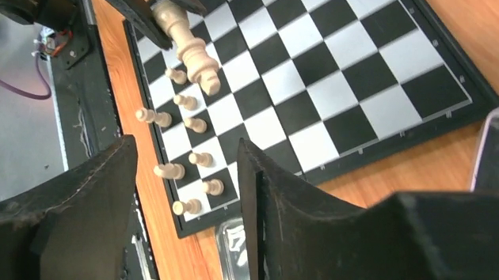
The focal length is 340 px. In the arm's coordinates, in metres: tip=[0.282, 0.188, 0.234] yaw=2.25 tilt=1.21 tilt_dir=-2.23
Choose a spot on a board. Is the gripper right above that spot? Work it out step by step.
Board: pixel (352, 81)
Spot straight below the gripper: (306, 171)
Gap right in the image ≈ 0.049 m
Gap up in the image ≈ 0.078 m
Image right, in the arm's axes = (cos(yaw), sin(yaw)) = (cos(2.25), sin(2.25)) = (-0.628, 0.778)
Image up, in the arm's axes = (-sin(yaw), cos(yaw)) = (-0.778, -0.628)
Move = gap right · image right + gap up · image up = 0.049 · (-0.628, 0.778) + 0.078 · (-0.778, -0.628) = (-0.091, -0.011) m
Target = tip + move = (0.282, 0.188) + (-0.091, -0.011) = (0.191, 0.177) m
Length of the move = √((-0.091)² + (-0.011)²) = 0.092 m
Lined up (within 0.02 m)? 0.092 ≥ 0.02, so no
